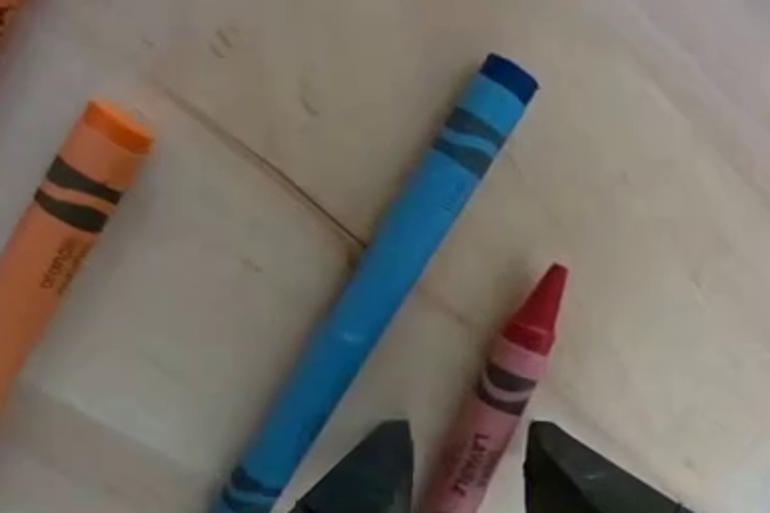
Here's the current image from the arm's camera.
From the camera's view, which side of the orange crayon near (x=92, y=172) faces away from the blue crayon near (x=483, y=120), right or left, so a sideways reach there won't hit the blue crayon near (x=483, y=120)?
left
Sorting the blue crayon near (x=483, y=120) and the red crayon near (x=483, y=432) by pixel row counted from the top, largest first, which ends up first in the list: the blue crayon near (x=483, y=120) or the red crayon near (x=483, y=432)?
the red crayon
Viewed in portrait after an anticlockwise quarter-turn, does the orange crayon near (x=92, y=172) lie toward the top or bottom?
bottom
